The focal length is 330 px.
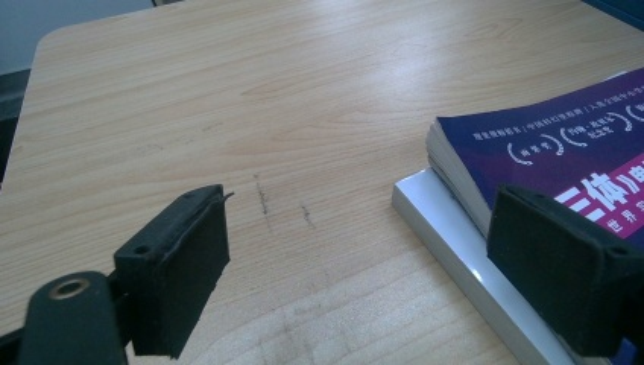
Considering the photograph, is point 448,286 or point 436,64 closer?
point 448,286

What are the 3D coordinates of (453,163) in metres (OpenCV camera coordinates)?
(0.062, -0.010, 0.156)

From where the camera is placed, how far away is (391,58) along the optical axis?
0.26m

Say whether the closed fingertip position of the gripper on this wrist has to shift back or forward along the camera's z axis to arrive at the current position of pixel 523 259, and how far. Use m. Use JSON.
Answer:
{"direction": "back", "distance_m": 0.028}

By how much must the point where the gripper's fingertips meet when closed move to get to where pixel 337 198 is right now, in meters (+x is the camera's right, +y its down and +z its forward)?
(-0.001, 0.001, 0.072)

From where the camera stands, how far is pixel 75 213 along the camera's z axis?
7.43 inches

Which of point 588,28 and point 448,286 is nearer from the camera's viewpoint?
point 448,286

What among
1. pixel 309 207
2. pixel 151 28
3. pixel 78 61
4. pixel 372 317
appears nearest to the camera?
pixel 372 317

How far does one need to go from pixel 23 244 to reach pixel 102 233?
4.3cm

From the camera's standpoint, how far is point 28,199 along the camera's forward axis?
0.20 metres

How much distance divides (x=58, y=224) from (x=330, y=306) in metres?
0.16

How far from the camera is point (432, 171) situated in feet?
0.56

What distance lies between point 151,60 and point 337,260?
24.1 centimetres

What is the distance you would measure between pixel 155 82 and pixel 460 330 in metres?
0.27

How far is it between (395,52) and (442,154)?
0.14m

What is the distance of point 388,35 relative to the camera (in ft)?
0.93

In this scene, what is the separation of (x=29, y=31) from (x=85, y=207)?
4.427 feet

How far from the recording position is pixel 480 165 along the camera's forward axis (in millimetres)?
153

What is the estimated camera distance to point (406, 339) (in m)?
0.14

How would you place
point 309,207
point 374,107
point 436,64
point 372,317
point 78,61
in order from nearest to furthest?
point 372,317
point 309,207
point 374,107
point 436,64
point 78,61

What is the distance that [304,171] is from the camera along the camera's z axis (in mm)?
199

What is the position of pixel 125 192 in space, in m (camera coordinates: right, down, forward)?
(-0.118, 0.005, 0.196)

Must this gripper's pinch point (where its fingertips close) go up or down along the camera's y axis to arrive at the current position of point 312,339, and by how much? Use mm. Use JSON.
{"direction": "down", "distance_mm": 60}

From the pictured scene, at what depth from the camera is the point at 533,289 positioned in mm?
83

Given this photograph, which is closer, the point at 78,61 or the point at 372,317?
the point at 372,317

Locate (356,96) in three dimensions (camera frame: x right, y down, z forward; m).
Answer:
(0.025, -0.063, 0.237)

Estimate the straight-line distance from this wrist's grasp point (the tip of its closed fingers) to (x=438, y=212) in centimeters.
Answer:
6.3
